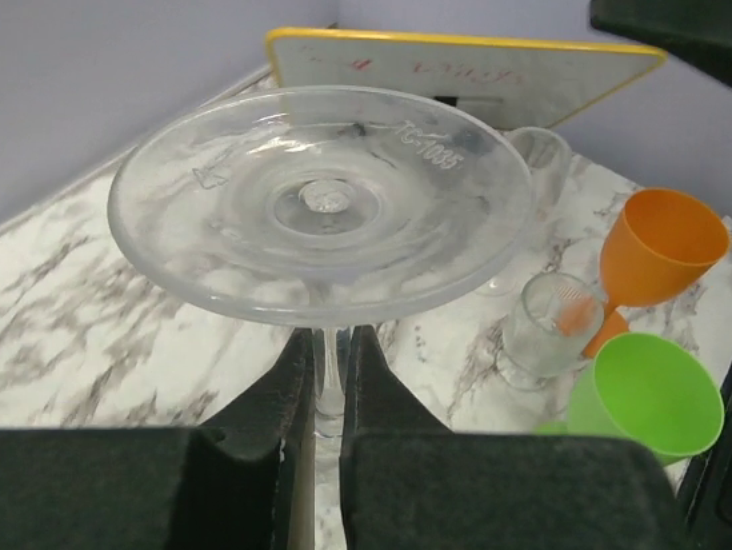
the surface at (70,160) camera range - 0.628 m.
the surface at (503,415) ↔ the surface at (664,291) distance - 0.178 m.
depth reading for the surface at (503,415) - 0.493 m.
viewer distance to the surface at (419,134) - 0.111 m.
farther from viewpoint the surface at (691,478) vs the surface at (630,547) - The surface at (691,478).
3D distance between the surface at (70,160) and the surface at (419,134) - 0.646 m.
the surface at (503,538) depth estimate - 0.030 m.
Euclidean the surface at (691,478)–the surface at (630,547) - 0.541 m.
